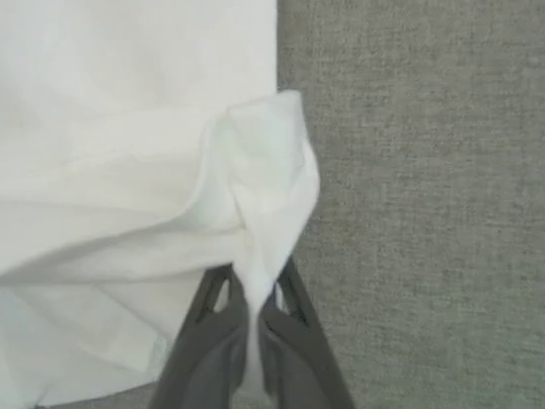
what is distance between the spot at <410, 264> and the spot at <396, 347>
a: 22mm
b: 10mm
a
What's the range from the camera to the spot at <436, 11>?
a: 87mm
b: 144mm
b
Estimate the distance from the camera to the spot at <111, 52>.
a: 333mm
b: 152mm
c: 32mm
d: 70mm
b
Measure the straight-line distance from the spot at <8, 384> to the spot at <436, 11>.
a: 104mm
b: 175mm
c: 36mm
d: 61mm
b
